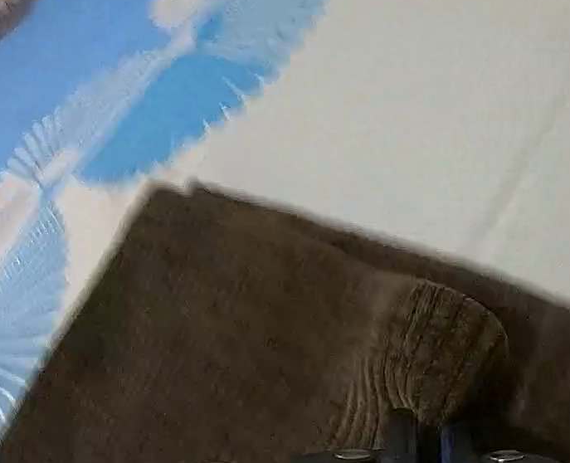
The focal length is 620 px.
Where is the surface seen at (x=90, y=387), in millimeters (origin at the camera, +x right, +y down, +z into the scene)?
(-77, 57, 228)

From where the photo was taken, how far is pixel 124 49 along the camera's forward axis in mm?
526

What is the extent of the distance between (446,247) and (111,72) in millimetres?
396

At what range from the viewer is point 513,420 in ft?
0.449

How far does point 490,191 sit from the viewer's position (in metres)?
0.206

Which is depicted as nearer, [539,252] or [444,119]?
[539,252]

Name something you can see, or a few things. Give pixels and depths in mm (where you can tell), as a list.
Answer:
- corduroy (445,346)
- pants (221,321): 209 mm

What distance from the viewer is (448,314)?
141mm

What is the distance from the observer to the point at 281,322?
0.638ft

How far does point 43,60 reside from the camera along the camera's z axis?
0.697 meters

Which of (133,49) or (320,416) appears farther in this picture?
(133,49)

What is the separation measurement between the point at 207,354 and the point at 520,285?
10.4cm

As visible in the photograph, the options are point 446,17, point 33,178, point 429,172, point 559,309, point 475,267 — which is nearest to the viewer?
point 559,309

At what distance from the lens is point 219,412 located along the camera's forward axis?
0.623 feet

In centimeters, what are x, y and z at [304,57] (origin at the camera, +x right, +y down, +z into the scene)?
(0.8, -9.4, 33.2)

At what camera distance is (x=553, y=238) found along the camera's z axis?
7.08 inches

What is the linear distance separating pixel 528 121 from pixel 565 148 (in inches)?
0.83

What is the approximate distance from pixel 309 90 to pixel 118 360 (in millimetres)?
161
